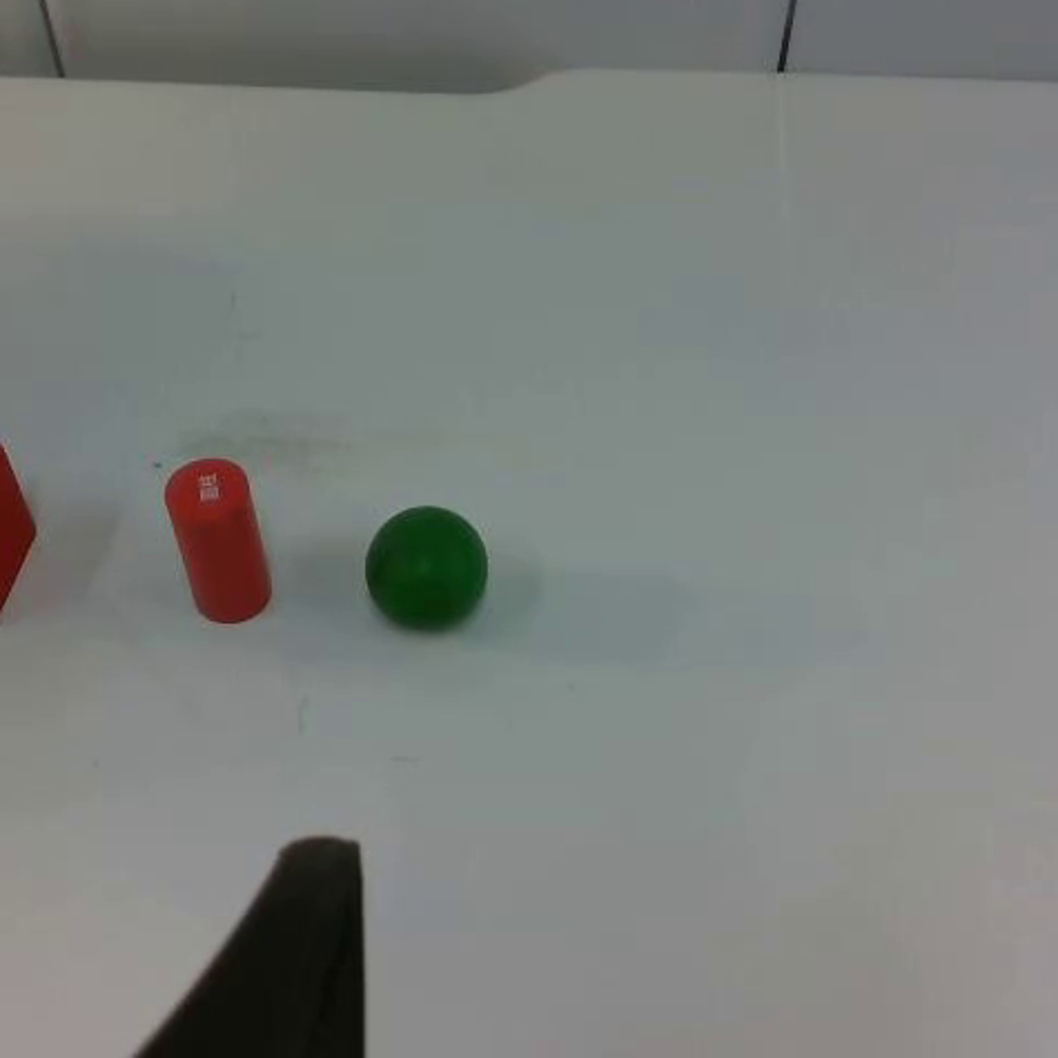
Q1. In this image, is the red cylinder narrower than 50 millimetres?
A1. Yes.

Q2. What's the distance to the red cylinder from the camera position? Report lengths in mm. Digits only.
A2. 458

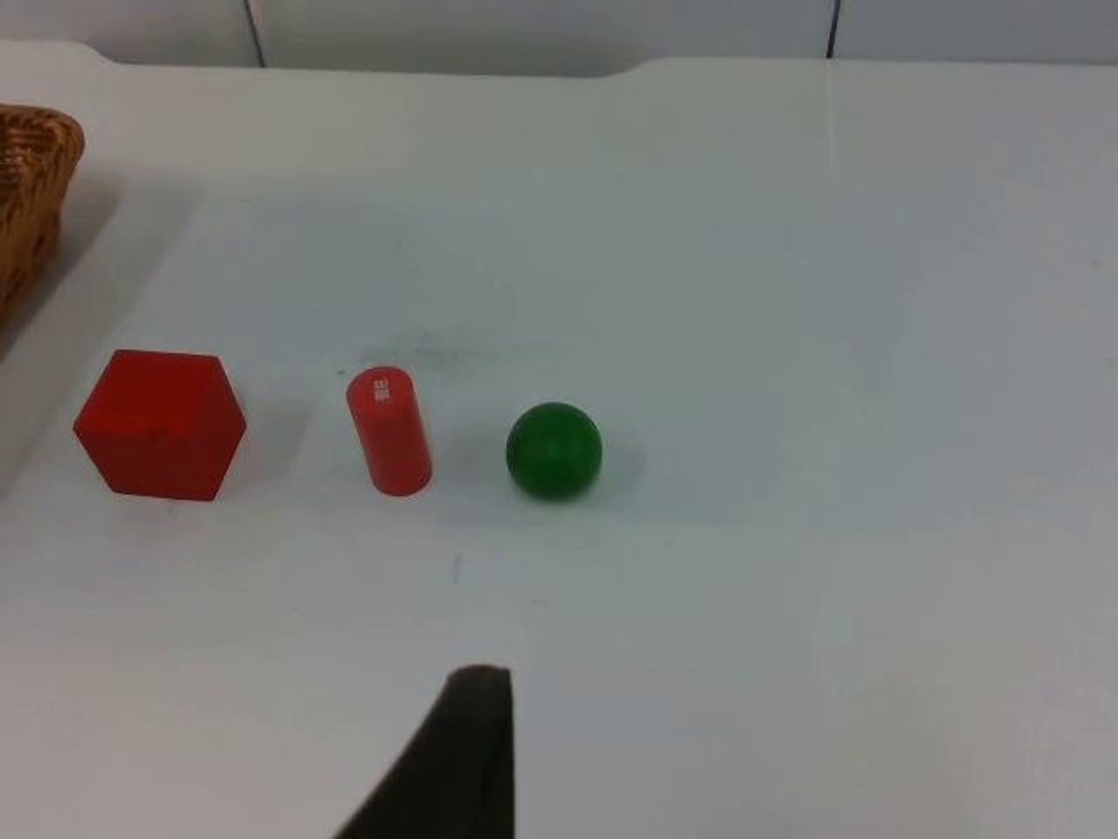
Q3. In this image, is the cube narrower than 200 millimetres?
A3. Yes.

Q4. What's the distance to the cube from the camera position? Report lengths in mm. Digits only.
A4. 458

